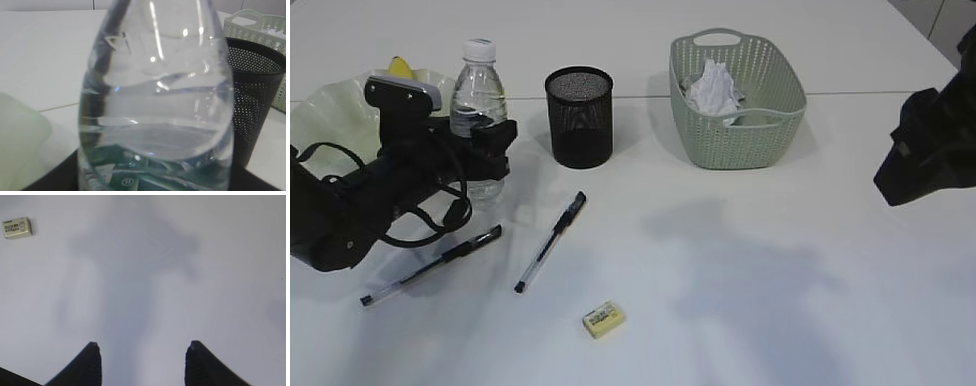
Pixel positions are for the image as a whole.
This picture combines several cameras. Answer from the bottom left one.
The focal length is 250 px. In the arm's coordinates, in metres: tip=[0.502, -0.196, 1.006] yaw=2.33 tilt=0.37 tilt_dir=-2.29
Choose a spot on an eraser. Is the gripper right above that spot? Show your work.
Eraser: at (18, 228)
Where the gripper would land: (143, 305)
Gap right in the image ≈ -0.164 m
Gap up in the image ≈ 0.100 m
Image right, in the arm's axes = (cos(yaw), sin(yaw)) = (cos(2.33), sin(2.33)) = (-0.688, 0.725)
Image up, in the arm's axes = (-sin(yaw), cos(yaw)) = (-0.725, -0.688)
Move = gap right × image right + gap up × image up = -0.164 × (-0.688, 0.725) + 0.100 × (-0.725, -0.688) = (0.040, -0.188) m
Target = tip + move = (0.502, -0.196) + (0.040, -0.188) = (0.542, -0.384) m
Distance to move = √(0.040² + (-0.188)²) = 0.192 m
Lined up (within 0.02 m)? 0.192 ≥ 0.02, so no
